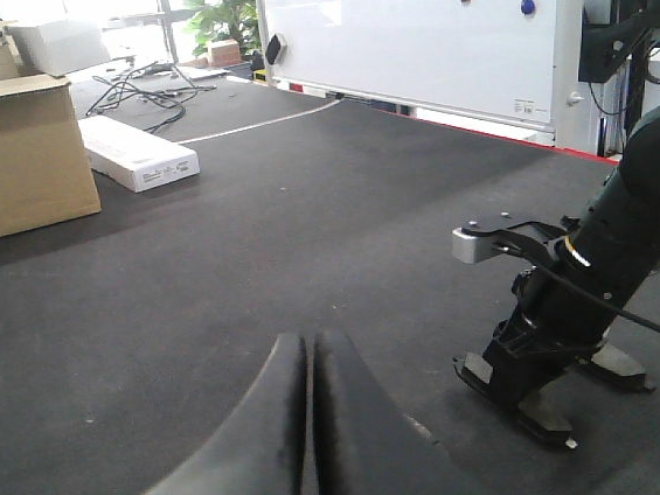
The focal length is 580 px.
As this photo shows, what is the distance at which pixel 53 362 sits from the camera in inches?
24.57

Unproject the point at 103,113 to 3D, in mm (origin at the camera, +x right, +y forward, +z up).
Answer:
(-731, 1834, 432)

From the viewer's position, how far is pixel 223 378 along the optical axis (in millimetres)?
575

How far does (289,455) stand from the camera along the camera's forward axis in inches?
3.21

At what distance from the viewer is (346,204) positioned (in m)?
0.948

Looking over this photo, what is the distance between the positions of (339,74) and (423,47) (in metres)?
0.372

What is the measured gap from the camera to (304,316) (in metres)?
0.658

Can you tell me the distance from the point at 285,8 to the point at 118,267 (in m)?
1.277

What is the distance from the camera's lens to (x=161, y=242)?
2.890ft

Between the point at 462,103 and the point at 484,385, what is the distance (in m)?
0.932

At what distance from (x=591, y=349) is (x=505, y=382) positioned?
7.4cm

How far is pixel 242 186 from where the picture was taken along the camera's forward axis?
3.537 feet

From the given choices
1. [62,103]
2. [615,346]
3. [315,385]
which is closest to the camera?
[315,385]

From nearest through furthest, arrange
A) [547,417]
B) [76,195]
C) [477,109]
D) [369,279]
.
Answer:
[547,417], [369,279], [76,195], [477,109]

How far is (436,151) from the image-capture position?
1151 millimetres

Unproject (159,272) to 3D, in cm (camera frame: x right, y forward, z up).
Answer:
(-23.5, 79.1, -3.5)

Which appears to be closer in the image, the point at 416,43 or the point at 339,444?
the point at 339,444

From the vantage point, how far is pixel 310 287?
718mm

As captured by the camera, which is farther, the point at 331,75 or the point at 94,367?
the point at 331,75

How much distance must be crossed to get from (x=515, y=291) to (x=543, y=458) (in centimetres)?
13.0

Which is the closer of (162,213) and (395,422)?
(395,422)

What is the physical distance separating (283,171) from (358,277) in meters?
0.466

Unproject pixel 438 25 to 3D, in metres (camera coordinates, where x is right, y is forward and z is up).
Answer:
(0.243, 1.290, 0.498)
